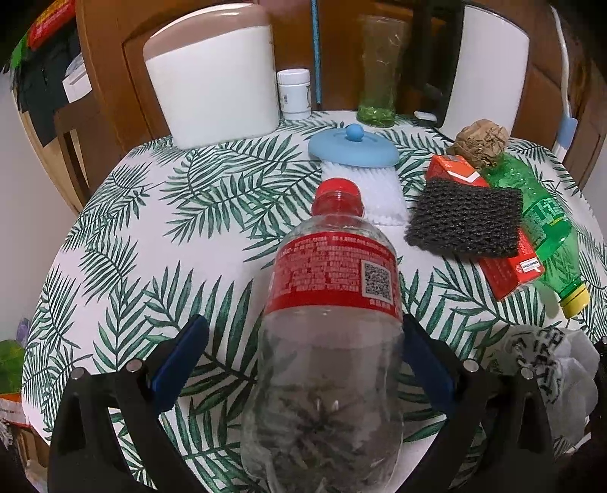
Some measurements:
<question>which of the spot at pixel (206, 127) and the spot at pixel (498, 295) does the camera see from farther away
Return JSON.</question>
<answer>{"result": "spot at pixel (206, 127)"}</answer>
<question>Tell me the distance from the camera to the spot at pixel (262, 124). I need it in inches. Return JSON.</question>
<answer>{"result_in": 10.1}</answer>
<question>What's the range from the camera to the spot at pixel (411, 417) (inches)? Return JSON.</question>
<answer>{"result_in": 3.5}</answer>
